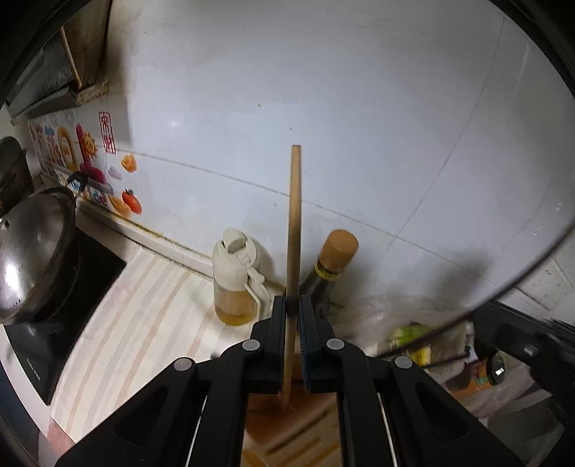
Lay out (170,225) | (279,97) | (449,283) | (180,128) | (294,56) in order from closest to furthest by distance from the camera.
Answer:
1. (294,56)
2. (279,97)
3. (180,128)
4. (449,283)
5. (170,225)

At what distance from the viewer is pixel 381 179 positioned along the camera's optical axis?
206mm

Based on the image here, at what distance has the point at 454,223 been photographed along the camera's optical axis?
20.8cm

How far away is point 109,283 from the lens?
1.109ft

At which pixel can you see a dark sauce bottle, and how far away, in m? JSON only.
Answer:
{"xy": [331, 266], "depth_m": 0.227}

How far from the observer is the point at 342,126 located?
7.12 inches

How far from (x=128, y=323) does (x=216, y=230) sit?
248mm

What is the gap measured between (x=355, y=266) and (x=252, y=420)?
0.24 metres

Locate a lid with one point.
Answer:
(32,252)

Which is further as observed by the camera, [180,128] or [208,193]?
[208,193]

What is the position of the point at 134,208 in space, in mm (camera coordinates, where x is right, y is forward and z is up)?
(-312, 360, 70)

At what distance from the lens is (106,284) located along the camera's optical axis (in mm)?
333

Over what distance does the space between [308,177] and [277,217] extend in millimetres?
73

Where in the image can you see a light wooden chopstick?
[294, 223]

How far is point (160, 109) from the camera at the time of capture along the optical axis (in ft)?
0.67

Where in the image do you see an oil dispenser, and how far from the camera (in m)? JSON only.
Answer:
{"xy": [235, 277], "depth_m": 0.262}

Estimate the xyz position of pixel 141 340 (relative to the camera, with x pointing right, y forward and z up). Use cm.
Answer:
(-26.0, 29.6, -17.1)

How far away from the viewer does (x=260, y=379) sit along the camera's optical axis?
2.55 inches

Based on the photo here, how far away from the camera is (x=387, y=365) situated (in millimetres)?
69

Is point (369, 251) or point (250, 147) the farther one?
point (369, 251)

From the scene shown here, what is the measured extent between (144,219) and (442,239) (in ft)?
1.67

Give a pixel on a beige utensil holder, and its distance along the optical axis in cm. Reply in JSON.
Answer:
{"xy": [306, 413], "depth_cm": 13.2}
